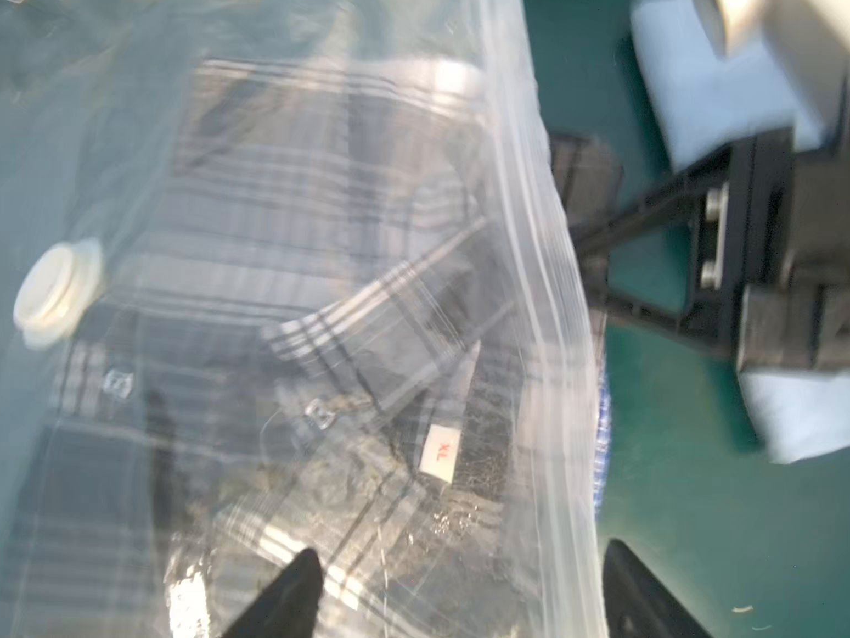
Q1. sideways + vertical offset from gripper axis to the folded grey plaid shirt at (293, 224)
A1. 3.6 inches to the left, 1.6 inches up.

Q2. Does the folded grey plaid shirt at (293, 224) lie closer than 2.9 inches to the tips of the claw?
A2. Nope.

